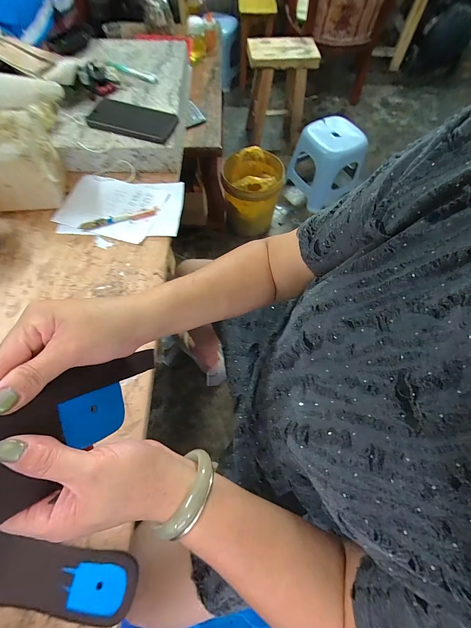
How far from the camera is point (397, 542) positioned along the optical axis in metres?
0.17

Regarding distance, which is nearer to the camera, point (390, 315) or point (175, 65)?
point (390, 315)

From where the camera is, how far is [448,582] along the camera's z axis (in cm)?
14.4

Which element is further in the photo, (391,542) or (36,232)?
(36,232)

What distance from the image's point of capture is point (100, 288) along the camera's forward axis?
16.91 inches

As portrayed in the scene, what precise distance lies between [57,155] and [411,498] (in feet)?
2.20

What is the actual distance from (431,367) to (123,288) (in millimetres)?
408

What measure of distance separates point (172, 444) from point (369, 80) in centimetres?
256.6

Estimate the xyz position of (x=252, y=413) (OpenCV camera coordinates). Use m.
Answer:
(0.029, 0.165, 0.445)

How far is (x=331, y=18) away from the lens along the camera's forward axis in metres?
1.50

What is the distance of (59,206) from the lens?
48.8 cm

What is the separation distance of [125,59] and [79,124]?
25.8cm

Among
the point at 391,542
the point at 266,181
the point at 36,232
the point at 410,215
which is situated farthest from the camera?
the point at 266,181

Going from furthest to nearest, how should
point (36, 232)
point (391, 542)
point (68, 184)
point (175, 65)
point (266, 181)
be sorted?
point (266, 181)
point (175, 65)
point (68, 184)
point (36, 232)
point (391, 542)

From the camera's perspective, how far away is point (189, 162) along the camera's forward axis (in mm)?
953

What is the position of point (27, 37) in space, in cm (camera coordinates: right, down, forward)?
(-114.7, -152.4, 147.6)

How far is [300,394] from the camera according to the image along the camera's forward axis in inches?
12.10

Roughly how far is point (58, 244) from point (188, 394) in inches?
28.64

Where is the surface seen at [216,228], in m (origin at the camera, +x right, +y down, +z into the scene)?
(-0.090, -0.407, 1.282)

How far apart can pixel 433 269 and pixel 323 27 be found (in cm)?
207.5

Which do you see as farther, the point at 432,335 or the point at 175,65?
the point at 175,65

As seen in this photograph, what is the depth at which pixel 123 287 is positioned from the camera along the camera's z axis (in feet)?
1.42

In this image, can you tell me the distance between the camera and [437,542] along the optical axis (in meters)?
0.16
